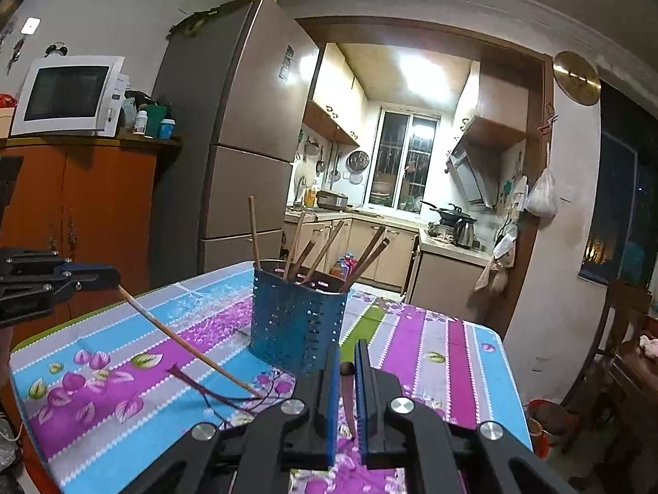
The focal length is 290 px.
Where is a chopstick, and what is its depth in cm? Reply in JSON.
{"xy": [362, 267], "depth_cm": 35.0}
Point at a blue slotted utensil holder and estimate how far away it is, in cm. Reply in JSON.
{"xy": [297, 320], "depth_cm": 37.2}
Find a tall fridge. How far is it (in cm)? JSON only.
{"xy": [235, 81], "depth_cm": 78.9}
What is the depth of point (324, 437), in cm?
6.4
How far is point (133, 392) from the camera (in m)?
0.271
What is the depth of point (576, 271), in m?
1.224
